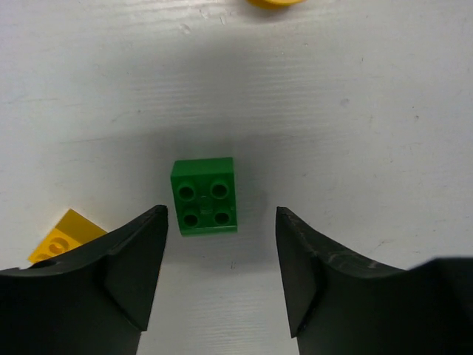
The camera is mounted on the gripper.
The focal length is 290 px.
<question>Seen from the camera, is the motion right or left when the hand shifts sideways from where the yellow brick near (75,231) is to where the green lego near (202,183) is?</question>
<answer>right</answer>
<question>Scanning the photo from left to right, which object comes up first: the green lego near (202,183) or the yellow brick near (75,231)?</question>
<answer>the yellow brick</answer>
